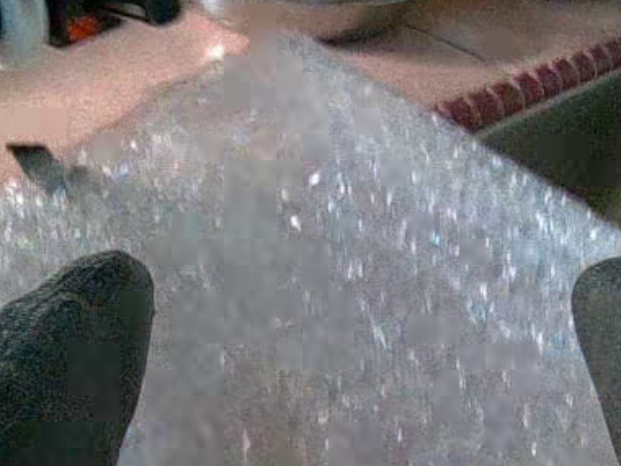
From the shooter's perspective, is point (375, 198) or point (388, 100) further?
point (388, 100)

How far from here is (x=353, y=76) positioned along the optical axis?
0.782ft

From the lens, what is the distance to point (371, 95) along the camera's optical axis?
230mm

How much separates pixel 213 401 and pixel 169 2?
0.514 feet

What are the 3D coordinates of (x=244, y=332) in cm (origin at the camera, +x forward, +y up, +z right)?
(16.7, -2.5, -1.7)

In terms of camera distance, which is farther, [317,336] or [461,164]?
[461,164]

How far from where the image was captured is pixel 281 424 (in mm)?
147

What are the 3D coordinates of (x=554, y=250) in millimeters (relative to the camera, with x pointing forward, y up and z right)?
(178, -5, 67)

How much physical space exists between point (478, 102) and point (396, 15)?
3.22 inches

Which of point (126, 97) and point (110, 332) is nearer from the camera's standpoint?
point (110, 332)

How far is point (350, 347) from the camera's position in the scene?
0.160 m

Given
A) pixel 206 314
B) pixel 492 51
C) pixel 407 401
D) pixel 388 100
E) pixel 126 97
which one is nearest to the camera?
pixel 407 401

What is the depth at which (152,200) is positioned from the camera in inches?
8.27

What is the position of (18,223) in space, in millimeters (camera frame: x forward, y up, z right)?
(208, 3, -92)

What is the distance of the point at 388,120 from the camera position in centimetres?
22.1

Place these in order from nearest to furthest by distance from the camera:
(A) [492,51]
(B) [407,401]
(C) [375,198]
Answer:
(B) [407,401], (C) [375,198], (A) [492,51]

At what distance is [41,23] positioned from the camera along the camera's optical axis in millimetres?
226

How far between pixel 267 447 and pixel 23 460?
0.282 feet

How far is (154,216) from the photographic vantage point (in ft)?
0.671

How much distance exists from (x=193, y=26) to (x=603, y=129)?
0.880 ft

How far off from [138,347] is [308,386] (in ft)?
0.221

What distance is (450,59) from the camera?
372mm

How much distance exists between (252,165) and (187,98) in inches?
1.55
